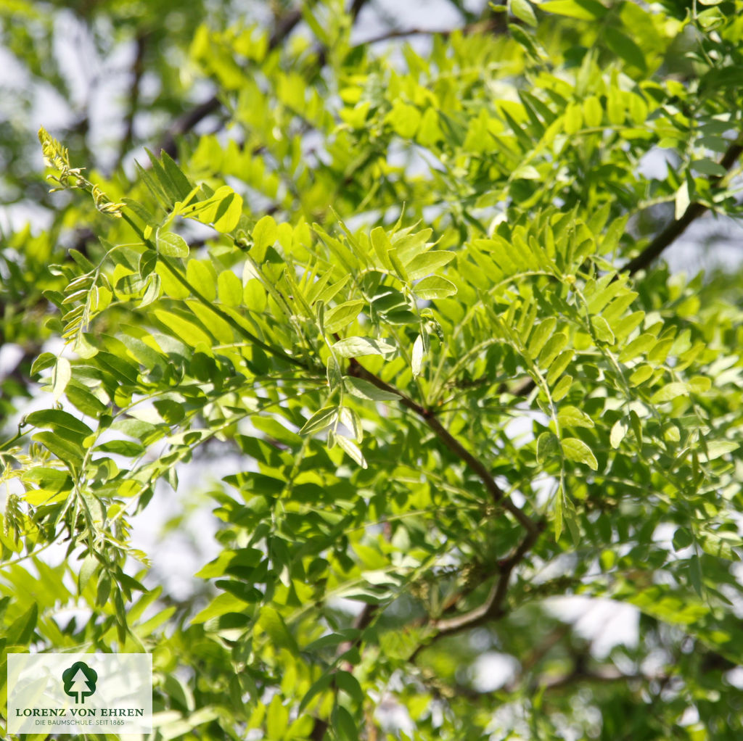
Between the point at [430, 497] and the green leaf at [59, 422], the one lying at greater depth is the point at [430, 497].
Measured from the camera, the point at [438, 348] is 57 cm away.
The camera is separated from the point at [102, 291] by 50 cm.
